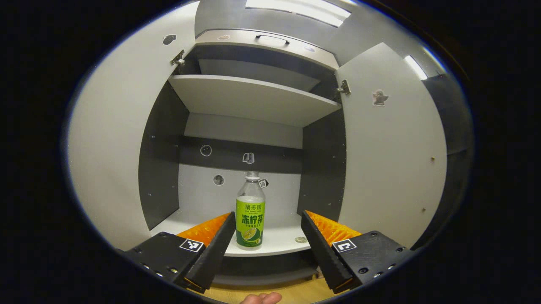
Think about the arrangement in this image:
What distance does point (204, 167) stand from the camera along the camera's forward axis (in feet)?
1.384

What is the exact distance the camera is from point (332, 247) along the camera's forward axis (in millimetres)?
64

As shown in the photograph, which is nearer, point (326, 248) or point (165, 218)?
point (326, 248)

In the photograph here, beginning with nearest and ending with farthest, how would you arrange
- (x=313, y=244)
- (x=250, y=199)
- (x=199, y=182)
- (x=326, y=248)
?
(x=326, y=248), (x=313, y=244), (x=250, y=199), (x=199, y=182)

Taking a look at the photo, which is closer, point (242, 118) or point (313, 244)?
point (313, 244)

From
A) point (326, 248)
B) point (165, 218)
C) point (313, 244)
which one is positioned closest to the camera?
point (326, 248)

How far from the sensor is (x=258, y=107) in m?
0.398

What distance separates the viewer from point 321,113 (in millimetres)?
396

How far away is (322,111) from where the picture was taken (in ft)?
1.259

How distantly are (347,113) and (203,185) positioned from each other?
511 millimetres

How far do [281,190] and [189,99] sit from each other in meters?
0.483

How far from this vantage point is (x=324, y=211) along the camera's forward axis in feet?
1.137

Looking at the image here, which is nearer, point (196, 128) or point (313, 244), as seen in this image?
point (313, 244)

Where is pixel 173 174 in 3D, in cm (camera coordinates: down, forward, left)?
(7.6, 35.5, 31.1)

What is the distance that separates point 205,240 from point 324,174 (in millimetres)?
375

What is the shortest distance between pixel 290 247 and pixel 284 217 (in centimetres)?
23.6

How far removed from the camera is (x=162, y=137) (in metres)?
0.262

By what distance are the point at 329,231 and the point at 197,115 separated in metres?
0.523

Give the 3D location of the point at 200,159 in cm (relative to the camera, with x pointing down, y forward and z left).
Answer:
(2.5, 42.0, 23.7)

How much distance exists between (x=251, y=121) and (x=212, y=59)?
1.010 feet

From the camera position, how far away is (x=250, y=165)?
1.537 feet

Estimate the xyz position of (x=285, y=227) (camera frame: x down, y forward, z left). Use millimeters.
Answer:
(280, 383, -54)

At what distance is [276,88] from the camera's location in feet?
0.971
